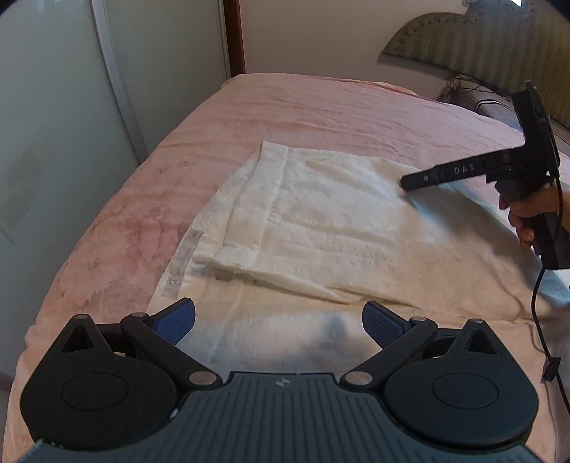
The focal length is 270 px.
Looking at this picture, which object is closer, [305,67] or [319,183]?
[319,183]

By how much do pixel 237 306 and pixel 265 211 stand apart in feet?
0.318

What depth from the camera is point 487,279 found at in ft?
0.650

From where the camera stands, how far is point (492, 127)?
456mm

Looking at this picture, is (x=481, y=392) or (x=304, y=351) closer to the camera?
(x=481, y=392)

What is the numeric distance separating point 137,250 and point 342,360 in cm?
20.9

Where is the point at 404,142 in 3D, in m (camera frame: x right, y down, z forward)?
(0.193, -0.152, 0.369)

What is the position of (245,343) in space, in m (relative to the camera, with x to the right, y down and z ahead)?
(-0.026, 0.076, 0.180)

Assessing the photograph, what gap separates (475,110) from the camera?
0.767 meters

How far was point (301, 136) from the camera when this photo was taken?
36.3 centimetres

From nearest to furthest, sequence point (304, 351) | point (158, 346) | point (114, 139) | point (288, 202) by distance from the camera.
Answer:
point (158, 346) < point (304, 351) < point (288, 202) < point (114, 139)

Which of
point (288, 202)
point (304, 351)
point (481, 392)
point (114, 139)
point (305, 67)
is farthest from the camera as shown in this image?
point (305, 67)

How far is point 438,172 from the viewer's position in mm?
247

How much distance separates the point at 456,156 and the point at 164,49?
38.46 inches

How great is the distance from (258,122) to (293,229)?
0.763 ft

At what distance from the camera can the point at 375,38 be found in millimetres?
969

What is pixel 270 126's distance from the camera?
0.379 m

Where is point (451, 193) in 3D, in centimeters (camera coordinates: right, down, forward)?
(20.9, -5.6, 27.6)

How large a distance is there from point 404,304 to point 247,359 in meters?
0.129

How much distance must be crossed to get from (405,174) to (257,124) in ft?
0.766

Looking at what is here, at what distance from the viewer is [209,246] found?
0.771 feet

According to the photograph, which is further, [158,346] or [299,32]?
[299,32]

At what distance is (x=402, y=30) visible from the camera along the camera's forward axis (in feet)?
2.856
